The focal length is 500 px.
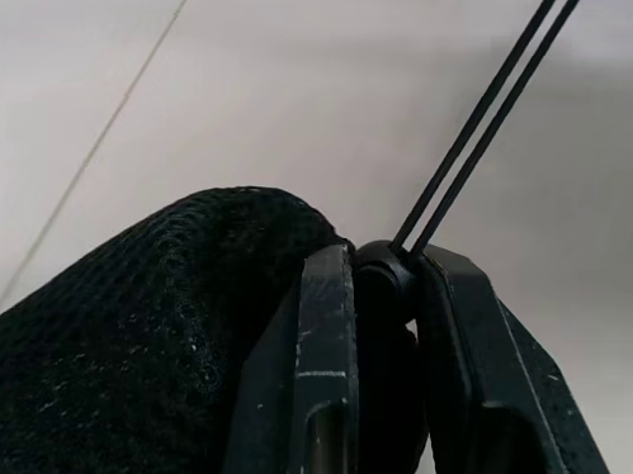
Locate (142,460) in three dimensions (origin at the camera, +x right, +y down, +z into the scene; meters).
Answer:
(-0.025, 0.032, 0.072)

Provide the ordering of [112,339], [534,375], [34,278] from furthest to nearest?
[34,278] → [112,339] → [534,375]

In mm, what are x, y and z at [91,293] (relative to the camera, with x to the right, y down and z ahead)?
(-42, 11, 94)

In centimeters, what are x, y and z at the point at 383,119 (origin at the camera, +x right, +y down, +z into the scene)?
(2.1, -3.7, 15.7)

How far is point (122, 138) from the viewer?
0.180 meters

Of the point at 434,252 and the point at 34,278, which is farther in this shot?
the point at 34,278

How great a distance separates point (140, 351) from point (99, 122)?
13.1cm

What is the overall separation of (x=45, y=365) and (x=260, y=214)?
48 millimetres

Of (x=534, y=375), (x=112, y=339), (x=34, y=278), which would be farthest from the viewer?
(x=34, y=278)

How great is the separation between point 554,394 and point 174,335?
0.058 m

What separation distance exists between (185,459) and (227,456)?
17mm

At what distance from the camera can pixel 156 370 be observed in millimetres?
80

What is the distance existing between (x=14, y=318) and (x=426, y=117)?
0.120 m

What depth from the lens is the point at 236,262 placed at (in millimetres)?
101

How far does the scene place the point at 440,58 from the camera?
16.7 centimetres

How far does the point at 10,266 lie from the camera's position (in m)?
0.158

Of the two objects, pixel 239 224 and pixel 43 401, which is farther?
pixel 239 224

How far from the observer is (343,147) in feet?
0.507

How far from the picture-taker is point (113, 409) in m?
0.077

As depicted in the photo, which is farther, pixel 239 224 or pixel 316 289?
pixel 239 224

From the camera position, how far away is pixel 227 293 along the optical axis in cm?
9.7

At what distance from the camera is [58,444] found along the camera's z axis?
0.244ft

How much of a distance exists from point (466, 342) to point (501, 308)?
1.1 centimetres
